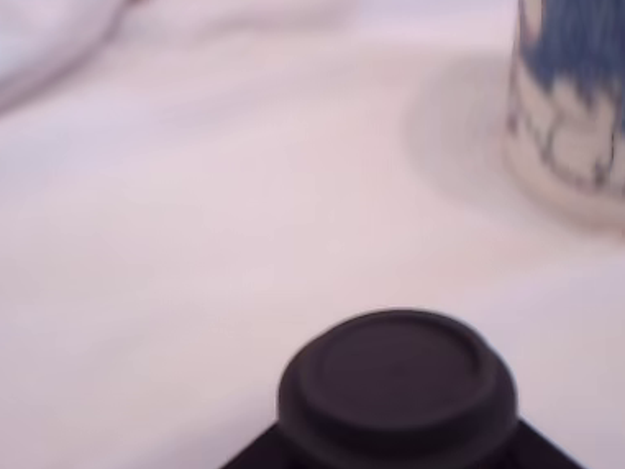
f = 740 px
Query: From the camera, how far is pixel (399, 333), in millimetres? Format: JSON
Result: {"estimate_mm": 102}
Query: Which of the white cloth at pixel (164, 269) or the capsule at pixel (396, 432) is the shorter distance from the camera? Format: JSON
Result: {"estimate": "capsule"}
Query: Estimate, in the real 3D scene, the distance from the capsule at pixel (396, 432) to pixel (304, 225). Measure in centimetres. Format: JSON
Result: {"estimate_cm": 11.1}
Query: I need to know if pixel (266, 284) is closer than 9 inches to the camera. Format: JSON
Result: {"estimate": true}
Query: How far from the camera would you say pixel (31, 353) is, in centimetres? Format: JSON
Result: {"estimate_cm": 16.6}
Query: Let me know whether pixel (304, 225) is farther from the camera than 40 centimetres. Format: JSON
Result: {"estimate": false}
